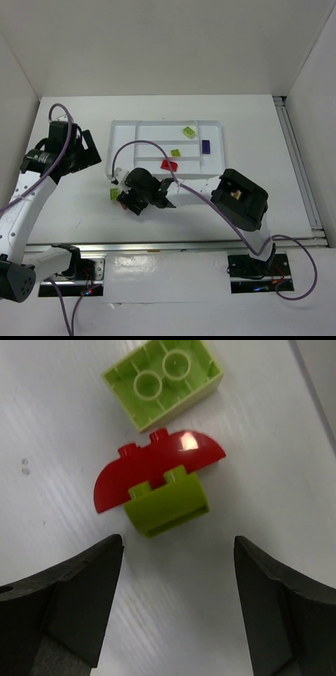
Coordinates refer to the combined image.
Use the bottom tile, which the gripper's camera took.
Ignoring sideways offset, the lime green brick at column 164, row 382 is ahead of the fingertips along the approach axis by 0.044m.
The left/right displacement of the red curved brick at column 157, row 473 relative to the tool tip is 0.007m left.
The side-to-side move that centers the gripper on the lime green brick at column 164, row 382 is 0.005m left.
